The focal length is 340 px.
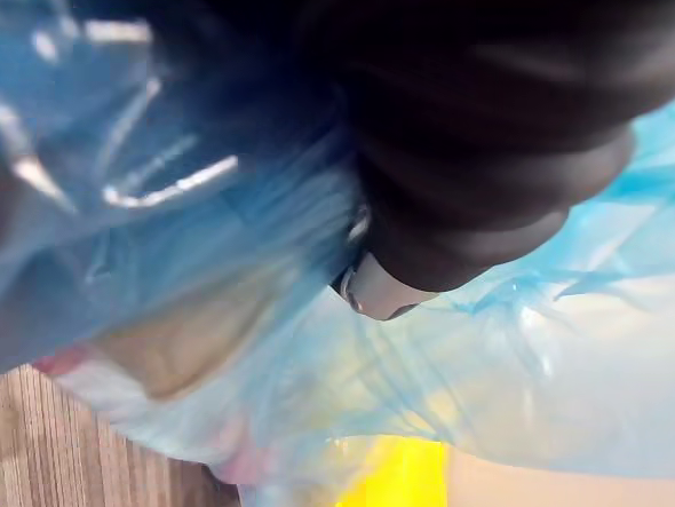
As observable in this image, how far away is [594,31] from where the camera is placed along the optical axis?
39 millimetres

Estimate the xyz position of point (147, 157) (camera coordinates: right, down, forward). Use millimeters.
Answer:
(-38, -19, 69)

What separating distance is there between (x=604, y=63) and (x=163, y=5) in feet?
0.23

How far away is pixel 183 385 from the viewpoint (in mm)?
120

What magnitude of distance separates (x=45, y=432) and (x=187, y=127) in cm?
63.4

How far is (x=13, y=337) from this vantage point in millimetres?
75

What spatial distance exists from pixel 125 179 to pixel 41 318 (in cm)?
3.9

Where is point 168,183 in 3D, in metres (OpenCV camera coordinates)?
(-0.035, -0.014, 0.072)

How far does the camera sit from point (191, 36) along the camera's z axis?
6.5cm

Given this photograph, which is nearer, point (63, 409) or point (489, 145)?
point (489, 145)

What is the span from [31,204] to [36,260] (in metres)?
0.01

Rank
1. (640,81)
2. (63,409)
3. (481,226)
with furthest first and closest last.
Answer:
(63,409) → (481,226) → (640,81)

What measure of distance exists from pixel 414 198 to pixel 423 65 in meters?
0.02

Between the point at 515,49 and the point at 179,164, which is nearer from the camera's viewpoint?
the point at 515,49

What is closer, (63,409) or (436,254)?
(436,254)

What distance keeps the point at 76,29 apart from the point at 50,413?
0.63 meters

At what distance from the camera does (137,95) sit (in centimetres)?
6.6

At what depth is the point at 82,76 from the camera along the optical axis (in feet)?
0.20

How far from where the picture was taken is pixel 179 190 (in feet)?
0.24

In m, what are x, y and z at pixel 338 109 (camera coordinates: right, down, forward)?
(0.000, -0.032, 0.077)

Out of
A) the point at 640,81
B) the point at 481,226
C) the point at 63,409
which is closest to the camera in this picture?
the point at 640,81

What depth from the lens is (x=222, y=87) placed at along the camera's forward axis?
0.230ft

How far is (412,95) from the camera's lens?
0.176ft
